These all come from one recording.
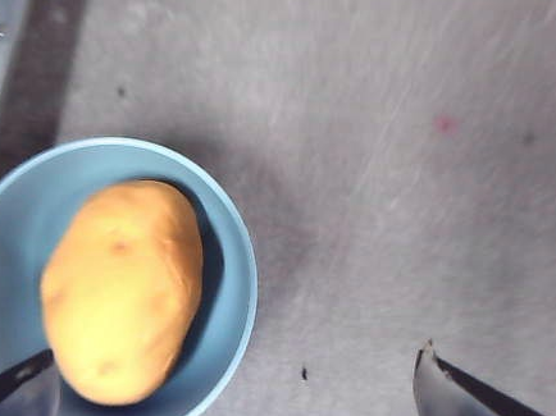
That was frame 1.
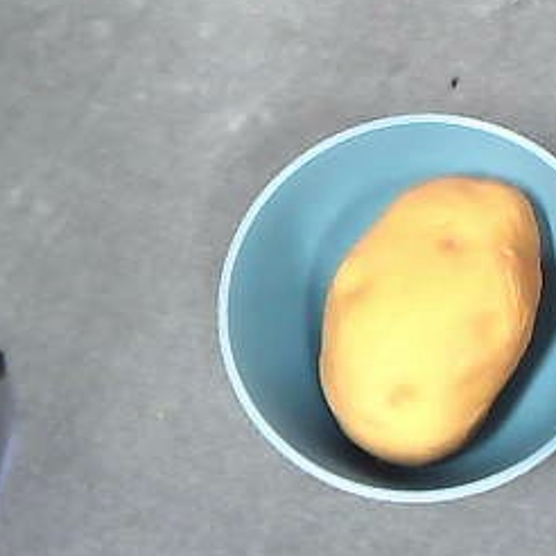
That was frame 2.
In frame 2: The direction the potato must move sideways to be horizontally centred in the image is left.
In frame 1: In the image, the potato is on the left.
